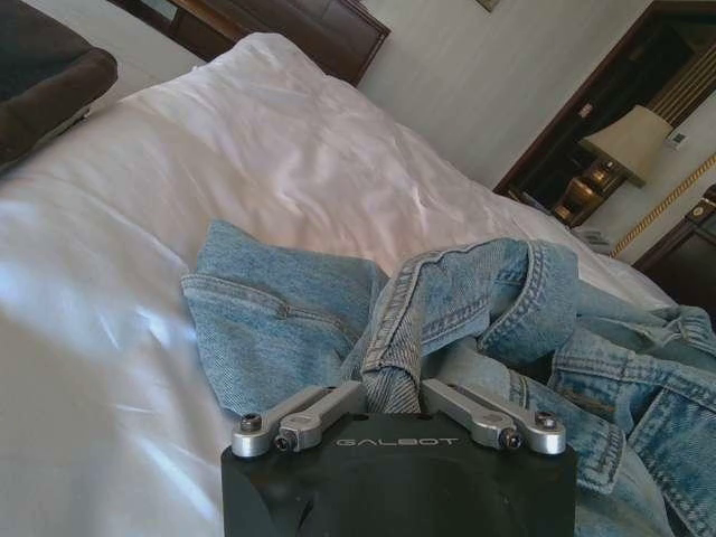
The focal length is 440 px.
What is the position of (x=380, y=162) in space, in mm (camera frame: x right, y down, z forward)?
(42, -226, 895)

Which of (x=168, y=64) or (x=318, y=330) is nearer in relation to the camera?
(x=318, y=330)

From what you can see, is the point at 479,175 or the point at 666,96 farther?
the point at 479,175

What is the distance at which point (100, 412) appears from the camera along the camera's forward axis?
0.199 metres

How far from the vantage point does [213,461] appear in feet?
0.713

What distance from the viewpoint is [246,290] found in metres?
0.275

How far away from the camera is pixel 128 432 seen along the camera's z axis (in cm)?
20.1

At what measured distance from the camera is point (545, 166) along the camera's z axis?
3587mm

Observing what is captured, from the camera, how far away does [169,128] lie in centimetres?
43.8

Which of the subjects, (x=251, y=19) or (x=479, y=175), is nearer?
(x=251, y=19)

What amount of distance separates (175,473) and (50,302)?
0.103m

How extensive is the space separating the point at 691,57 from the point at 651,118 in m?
0.709

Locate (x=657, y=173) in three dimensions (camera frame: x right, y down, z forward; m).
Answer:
(1.652, -0.557, 2.428)

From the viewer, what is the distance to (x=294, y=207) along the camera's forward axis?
51.5 centimetres

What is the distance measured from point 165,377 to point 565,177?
3809 millimetres

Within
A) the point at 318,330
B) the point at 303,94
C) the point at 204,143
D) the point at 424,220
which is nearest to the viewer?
the point at 318,330

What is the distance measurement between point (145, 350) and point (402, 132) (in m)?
1.349

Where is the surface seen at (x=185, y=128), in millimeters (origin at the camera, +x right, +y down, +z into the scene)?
(-188, -157, 472)

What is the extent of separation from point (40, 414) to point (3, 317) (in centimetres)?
4.8

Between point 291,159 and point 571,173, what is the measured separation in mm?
3445

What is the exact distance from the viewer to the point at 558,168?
3.548m

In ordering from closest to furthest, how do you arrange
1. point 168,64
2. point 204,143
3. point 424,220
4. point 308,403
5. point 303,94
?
point 308,403 < point 204,143 < point 424,220 < point 303,94 < point 168,64

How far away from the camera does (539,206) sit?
2.479 meters
